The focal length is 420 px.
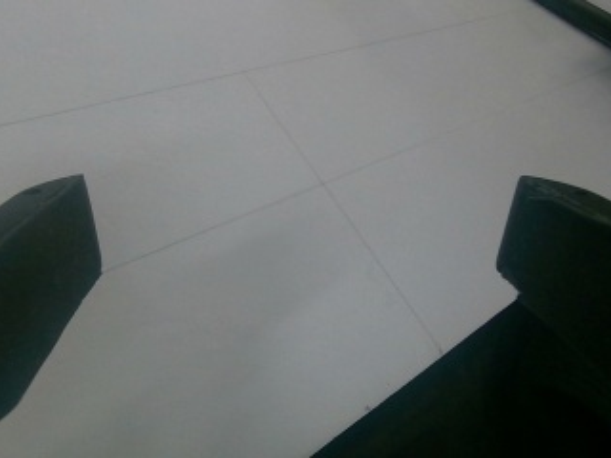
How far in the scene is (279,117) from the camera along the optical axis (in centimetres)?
25.2

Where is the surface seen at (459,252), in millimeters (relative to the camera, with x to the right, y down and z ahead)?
(87, 14, 244)

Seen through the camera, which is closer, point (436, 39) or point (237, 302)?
point (237, 302)

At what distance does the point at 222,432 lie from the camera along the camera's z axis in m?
0.159

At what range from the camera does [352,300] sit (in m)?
0.206

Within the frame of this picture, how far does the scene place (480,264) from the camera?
0.245 m

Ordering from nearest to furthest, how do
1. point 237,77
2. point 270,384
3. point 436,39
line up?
1. point 270,384
2. point 237,77
3. point 436,39

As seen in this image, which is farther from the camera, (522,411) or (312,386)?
(522,411)

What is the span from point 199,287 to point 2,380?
0.126 meters

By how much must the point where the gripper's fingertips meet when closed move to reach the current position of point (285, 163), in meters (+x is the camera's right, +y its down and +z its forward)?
(-0.007, -0.033, 0.128)

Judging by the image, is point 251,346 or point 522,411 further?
point 522,411

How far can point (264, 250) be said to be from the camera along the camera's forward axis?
20.4cm

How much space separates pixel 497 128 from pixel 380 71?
0.311 feet

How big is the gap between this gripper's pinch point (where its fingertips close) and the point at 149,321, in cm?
9.8

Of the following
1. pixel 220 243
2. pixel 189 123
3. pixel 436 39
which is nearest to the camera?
pixel 220 243

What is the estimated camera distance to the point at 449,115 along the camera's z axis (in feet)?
0.998

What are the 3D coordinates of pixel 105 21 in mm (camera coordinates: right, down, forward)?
(-123, -128, 245)

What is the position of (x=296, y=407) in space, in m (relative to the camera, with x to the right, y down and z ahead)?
(-0.004, 0.075, 0.173)

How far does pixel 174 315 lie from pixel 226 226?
52 millimetres

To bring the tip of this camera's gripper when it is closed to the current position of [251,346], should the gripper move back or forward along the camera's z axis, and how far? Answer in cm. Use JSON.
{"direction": "forward", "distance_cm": 7.1}

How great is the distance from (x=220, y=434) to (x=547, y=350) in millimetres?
166

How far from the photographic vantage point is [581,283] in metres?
0.073

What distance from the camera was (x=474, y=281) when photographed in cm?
23.8

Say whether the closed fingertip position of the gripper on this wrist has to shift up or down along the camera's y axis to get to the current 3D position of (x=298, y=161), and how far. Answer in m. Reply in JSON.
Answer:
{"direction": "up", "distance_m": 0.034}

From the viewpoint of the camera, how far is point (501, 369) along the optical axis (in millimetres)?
214

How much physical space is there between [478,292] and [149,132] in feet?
0.651

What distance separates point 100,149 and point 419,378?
0.191 m
